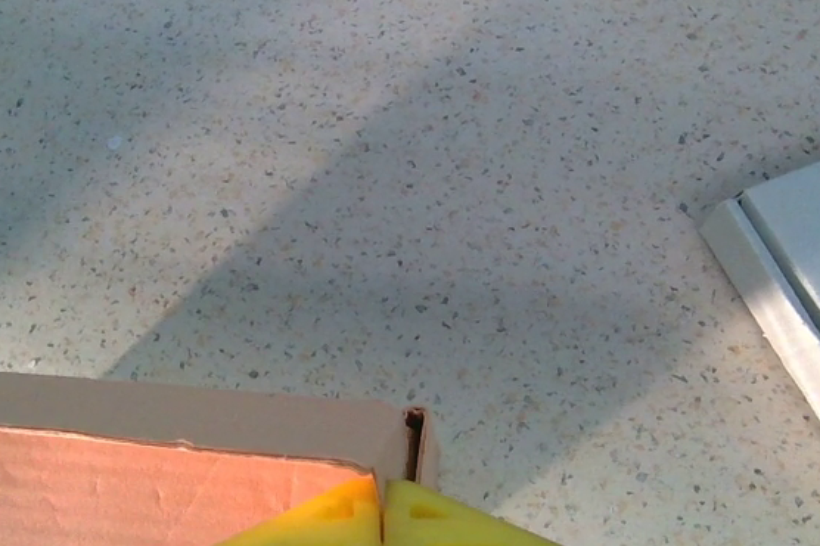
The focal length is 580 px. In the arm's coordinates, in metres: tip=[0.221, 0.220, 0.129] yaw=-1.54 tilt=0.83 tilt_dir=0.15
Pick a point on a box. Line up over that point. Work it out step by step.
Box: pixel (775, 236)
Where the gripper would land: (429, 518)
Error right in the image ≈ 0.119 m
Error up in the image ≈ 0.083 m
Image right, in the arm's axes = (cos(yaw), sin(yaw)) = (cos(-1.54), sin(-1.54)) = (0.031, -1.000)
Image up, in the arm's axes = (-sin(yaw), cos(yaw)) = (1.000, 0.031)
Move = error right × image right + error up × image up = 0.119 × (0.031, -1.000) + 0.083 × (1.000, 0.031) = (0.087, -0.116) m
Target = tip + move = (0.221, 0.220) + (0.087, -0.116) = (0.308, 0.104) m
Length of the move = √(0.087² + (-0.116)²) = 0.145 m
Lined up already (within 0.02 m)? 0.145 ≥ 0.02, so no
